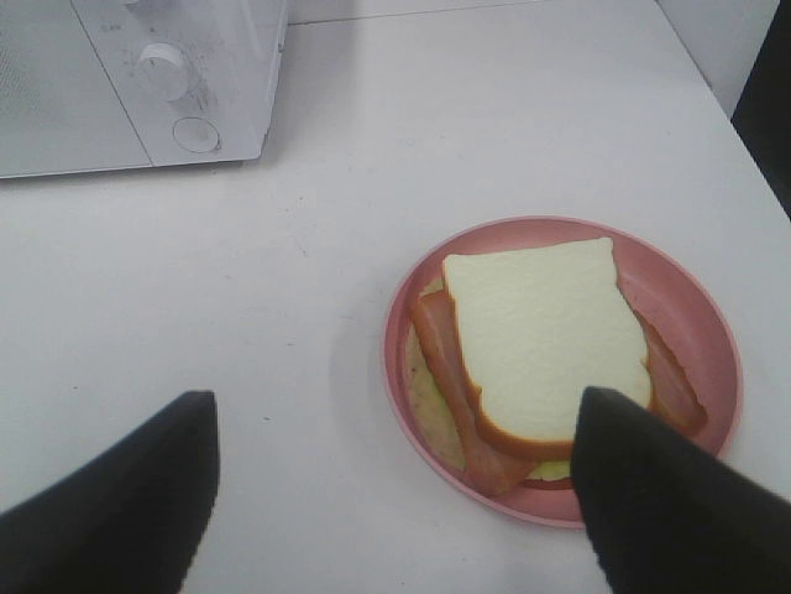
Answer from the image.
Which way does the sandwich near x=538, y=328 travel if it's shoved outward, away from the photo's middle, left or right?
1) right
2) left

1

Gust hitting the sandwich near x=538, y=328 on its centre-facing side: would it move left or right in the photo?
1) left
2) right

2

